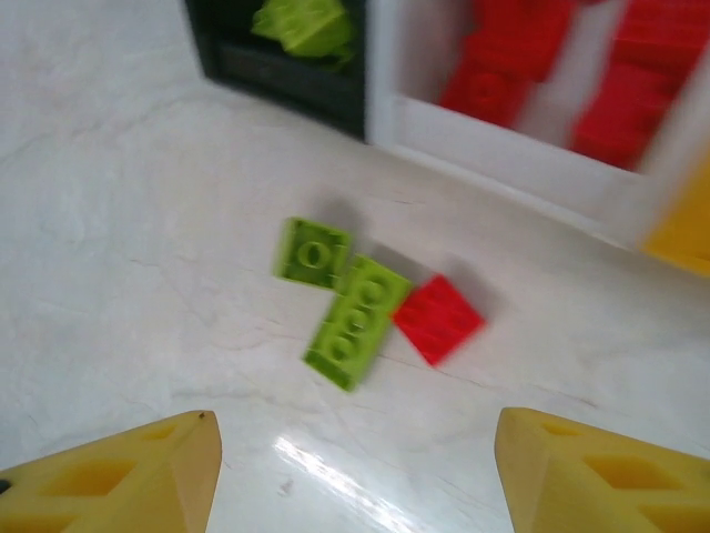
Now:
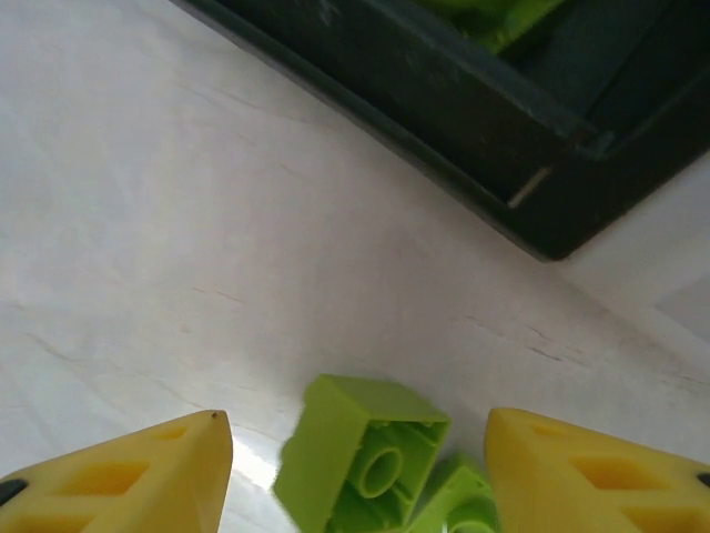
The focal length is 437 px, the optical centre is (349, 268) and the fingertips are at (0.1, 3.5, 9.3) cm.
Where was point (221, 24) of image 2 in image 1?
[239, 89]
